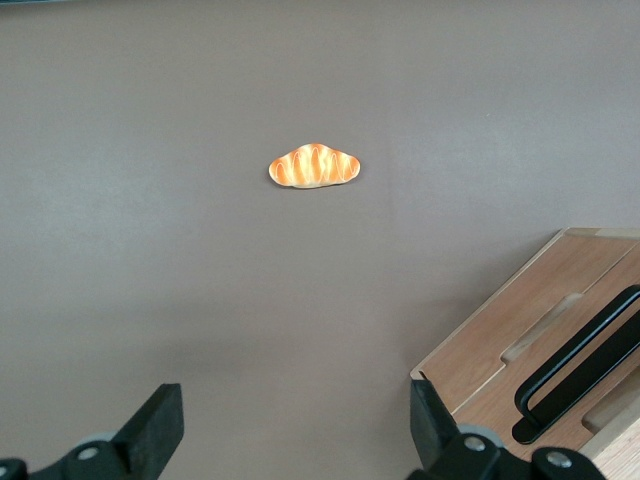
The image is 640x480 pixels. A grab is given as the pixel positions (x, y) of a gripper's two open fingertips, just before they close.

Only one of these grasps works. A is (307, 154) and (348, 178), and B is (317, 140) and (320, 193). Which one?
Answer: B

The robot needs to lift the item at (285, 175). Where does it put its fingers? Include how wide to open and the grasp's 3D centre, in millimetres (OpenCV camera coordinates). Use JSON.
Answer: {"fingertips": [[314, 139], [315, 194]], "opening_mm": 83, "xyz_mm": [-12, -119, 588]}

